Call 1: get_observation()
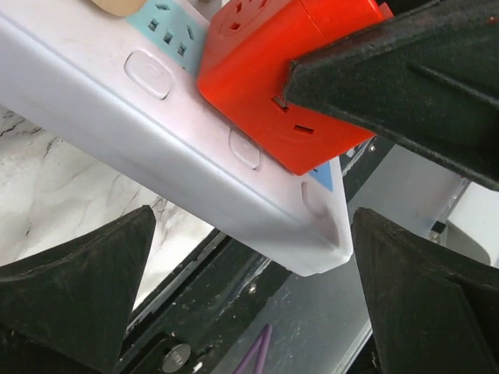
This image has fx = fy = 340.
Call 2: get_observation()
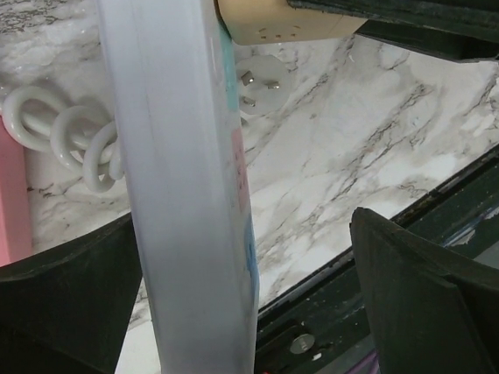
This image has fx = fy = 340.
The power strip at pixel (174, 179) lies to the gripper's left.
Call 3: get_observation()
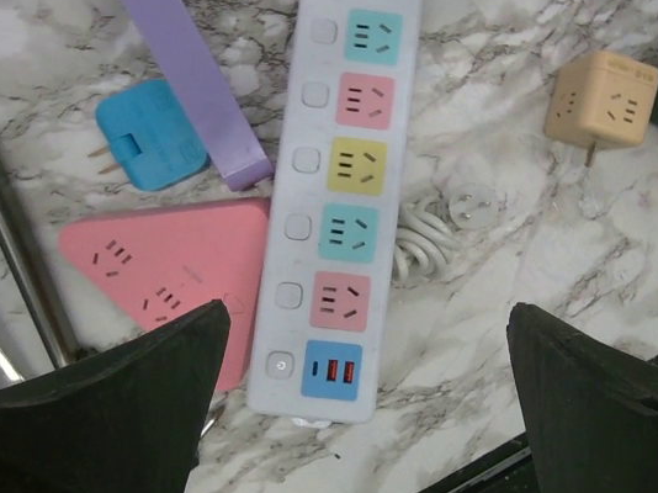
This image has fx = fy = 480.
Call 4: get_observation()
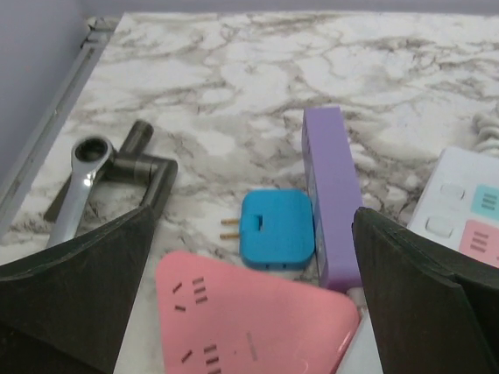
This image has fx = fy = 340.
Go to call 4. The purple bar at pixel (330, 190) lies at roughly 24.6 cm from the camera.
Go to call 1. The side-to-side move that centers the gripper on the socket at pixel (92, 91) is 4.1 cm to the left.
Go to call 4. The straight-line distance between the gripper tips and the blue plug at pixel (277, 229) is 11.7 cm.
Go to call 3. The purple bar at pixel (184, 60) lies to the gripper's left.
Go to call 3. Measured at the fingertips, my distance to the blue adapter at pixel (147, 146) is 24.6 cm.
